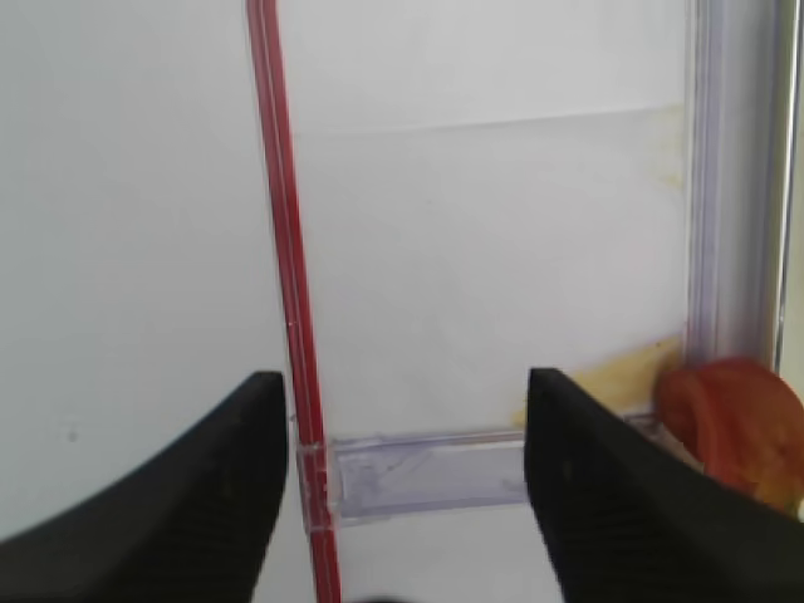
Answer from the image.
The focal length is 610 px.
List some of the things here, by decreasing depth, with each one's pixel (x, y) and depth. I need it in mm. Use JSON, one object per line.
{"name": "clear plastic container", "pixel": [406, 329], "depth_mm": 255}
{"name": "red tomato", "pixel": [745, 426], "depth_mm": 225}

